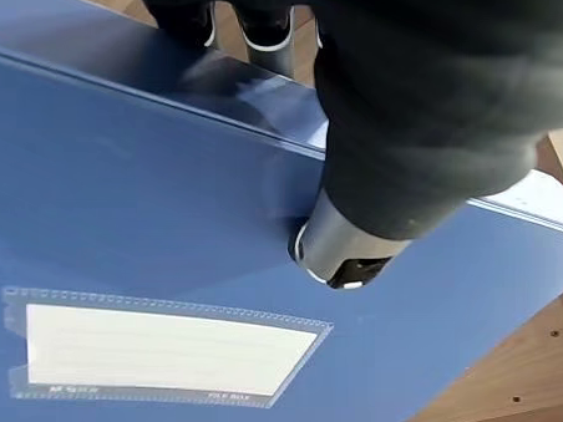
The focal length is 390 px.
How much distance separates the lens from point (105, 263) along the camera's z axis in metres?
0.12

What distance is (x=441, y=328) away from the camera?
16.4 centimetres

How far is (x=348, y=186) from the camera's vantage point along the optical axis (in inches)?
3.11

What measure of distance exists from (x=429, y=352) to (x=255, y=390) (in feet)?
0.26

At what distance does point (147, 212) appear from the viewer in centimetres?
11.0

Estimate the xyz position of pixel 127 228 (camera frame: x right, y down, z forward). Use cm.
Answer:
(-4.4, 0.5, 11.4)

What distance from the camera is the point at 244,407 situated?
7.16 inches

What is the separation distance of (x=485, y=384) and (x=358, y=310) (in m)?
0.52

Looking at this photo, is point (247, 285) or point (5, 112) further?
point (247, 285)

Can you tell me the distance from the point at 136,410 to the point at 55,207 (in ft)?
0.36

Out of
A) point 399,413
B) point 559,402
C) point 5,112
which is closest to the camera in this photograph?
point 5,112

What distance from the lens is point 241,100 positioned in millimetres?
104

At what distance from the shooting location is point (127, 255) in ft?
0.40

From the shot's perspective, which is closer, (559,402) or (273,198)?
(273,198)

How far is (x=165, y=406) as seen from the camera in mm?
174

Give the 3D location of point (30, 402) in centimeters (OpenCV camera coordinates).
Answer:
(-10.0, 7.7, 16.4)

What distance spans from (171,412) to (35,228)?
110mm

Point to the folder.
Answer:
(120, 263)
